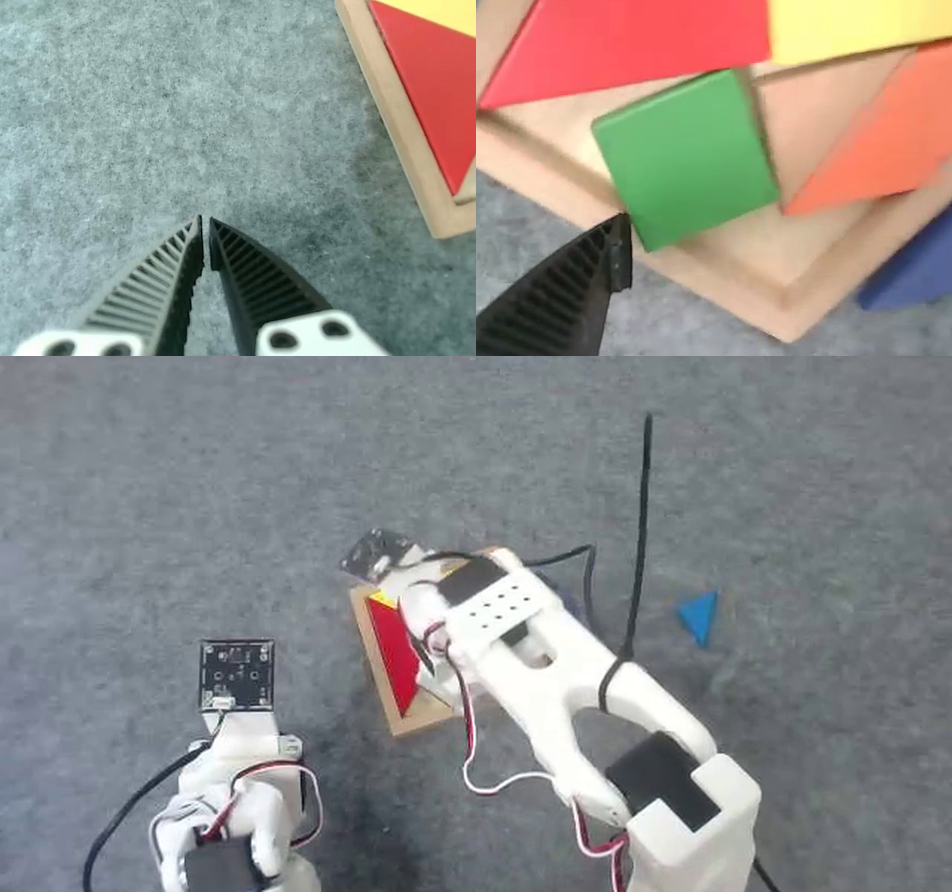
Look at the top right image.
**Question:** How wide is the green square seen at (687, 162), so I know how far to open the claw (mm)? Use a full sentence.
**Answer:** To fit around the green square seen at (687, 162), the fingers should spread 40 mm.

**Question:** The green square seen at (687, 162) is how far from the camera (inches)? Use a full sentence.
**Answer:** The green square seen at (687, 162) has a depth from the camera of 4.8 in.

